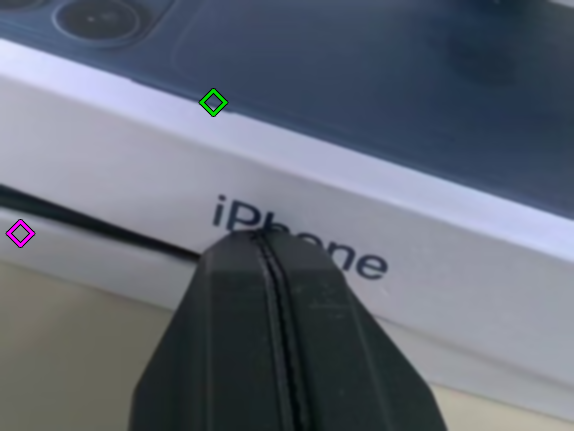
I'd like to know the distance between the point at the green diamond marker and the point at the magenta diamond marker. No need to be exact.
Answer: 47 mm
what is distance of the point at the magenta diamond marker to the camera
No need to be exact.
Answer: 113 mm
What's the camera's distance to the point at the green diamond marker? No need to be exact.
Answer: 95 mm
